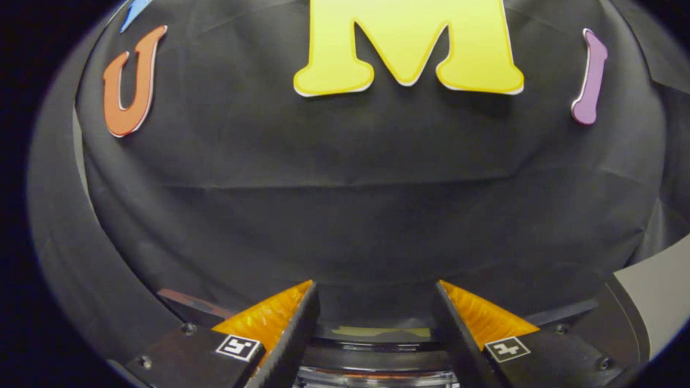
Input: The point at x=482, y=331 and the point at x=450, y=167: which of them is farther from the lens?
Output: the point at x=450, y=167
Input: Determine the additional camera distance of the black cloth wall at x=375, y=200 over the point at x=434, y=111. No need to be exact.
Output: 9 centimetres
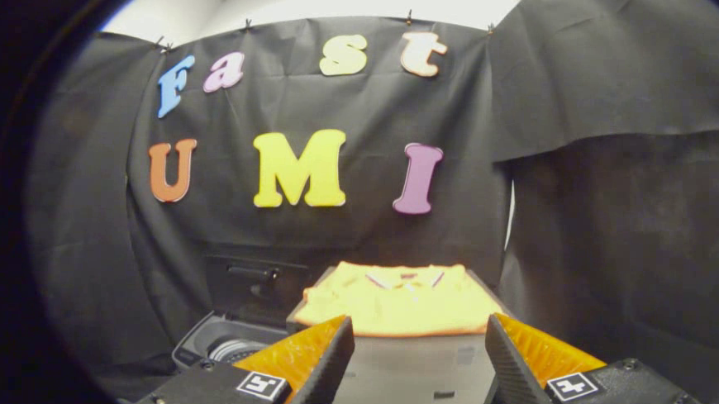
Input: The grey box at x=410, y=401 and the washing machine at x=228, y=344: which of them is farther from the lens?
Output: the washing machine
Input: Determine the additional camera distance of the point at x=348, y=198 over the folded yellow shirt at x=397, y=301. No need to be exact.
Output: 52 centimetres
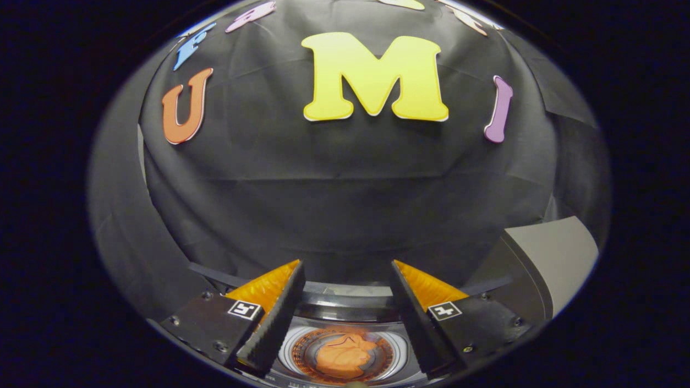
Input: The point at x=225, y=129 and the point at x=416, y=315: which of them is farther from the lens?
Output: the point at x=225, y=129
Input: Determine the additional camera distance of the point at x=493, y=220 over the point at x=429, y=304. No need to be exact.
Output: 45 centimetres
